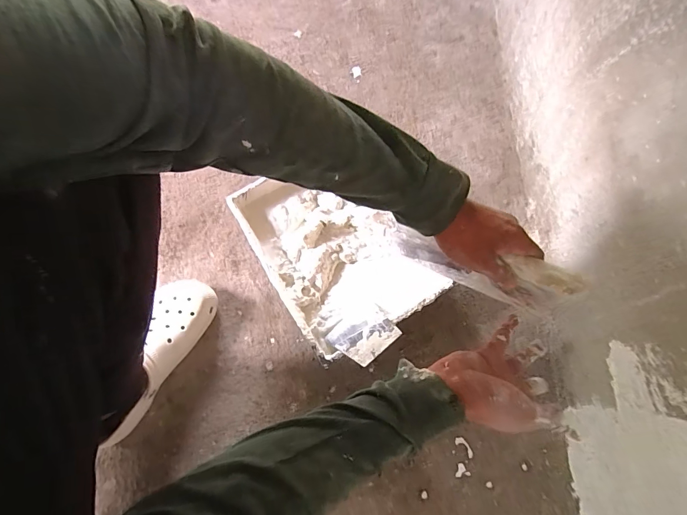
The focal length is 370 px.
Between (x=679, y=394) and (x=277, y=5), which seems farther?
(x=277, y=5)

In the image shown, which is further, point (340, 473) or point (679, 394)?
point (679, 394)

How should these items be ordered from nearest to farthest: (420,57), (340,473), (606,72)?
(340,473), (606,72), (420,57)

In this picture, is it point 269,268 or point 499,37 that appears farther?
point 499,37

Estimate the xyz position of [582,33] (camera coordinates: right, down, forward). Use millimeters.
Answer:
(361, -338, 556)

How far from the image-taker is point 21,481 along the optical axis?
0.26 m

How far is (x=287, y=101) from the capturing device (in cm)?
27.2

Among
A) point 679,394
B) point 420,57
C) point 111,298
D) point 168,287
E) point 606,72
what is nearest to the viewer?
point 111,298

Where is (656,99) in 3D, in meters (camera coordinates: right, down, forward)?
(0.356, -0.180, 0.420)

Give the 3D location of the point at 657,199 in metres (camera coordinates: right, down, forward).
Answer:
(0.359, -0.066, 0.421)

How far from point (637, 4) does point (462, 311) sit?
474mm

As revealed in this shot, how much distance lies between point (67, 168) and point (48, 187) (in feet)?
0.06

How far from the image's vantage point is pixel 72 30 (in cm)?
18.4

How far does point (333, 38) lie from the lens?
84.6 centimetres

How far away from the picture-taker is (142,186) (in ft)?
0.88

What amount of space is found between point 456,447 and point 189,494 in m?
0.43

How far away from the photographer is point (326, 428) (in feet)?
1.13

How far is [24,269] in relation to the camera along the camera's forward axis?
0.23 m

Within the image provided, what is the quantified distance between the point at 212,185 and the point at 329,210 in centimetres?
24.2

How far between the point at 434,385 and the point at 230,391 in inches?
14.70

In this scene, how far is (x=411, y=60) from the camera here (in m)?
0.82

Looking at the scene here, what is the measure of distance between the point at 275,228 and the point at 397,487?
1.509 feet

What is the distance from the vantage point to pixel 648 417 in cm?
42.1
